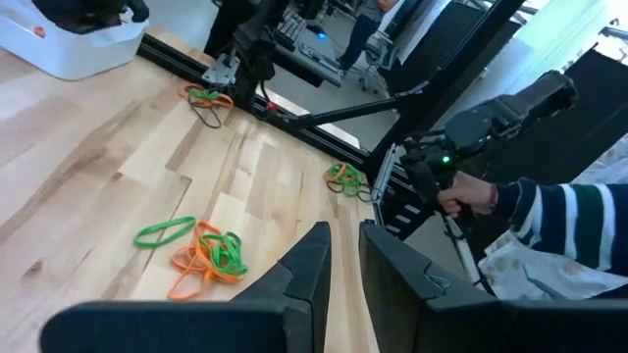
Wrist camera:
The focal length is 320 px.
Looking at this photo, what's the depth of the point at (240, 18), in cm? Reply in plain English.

Relative to the camera, the point at (240, 18) sits at a depth of 92.9 centimetres.

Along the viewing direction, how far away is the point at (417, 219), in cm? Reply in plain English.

The point at (417, 219) sits 88.9 centimetres from the camera.

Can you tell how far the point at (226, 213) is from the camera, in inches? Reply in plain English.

Seen from the camera, the point at (226, 213) lies at a depth of 18.1 inches.

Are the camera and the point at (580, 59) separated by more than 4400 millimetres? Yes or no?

no

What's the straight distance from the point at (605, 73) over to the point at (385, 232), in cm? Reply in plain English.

Taking depth into account, the point at (605, 73) and the point at (385, 232) are 327.9 centimetres apart.

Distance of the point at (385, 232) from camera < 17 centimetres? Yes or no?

yes

